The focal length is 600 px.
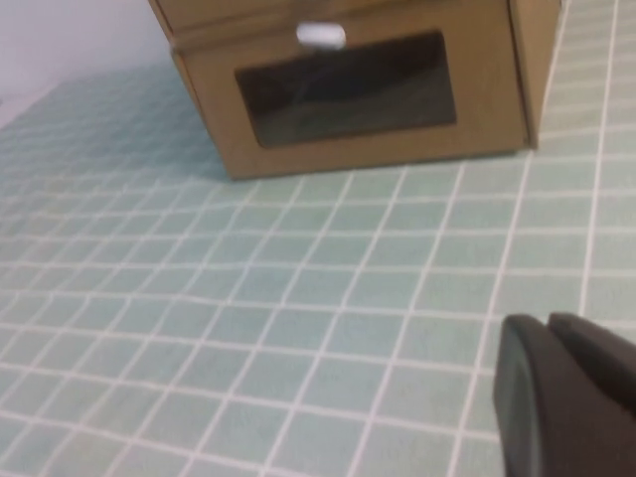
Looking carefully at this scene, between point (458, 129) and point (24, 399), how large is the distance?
12.90 inches

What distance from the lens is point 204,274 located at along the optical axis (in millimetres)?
421

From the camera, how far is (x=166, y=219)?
50.1cm

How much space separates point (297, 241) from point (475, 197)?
12.4cm

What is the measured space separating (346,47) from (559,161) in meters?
0.16

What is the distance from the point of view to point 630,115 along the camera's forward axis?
425 mm

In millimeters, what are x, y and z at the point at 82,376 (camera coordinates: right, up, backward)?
(-140, -81, -373)

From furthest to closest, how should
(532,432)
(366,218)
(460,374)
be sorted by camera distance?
(366,218) > (460,374) > (532,432)

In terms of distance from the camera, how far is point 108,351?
38.5cm

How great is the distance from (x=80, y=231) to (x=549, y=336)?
1.611ft

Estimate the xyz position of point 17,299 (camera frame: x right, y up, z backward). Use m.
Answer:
(-0.226, -0.042, -0.468)

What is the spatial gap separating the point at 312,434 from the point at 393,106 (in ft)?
0.75

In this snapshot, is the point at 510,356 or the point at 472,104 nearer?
the point at 510,356

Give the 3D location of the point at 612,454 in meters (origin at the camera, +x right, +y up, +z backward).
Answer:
(0.035, -0.025, -0.071)

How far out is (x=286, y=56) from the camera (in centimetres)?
40.6

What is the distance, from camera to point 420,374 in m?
0.30

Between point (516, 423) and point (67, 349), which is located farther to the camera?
point (67, 349)

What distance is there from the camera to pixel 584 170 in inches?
15.41

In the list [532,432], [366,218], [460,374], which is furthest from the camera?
[366,218]

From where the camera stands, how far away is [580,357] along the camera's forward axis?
96 millimetres

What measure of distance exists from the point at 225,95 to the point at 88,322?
0.614 feet

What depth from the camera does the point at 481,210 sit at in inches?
15.34

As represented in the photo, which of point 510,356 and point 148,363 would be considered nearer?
point 510,356
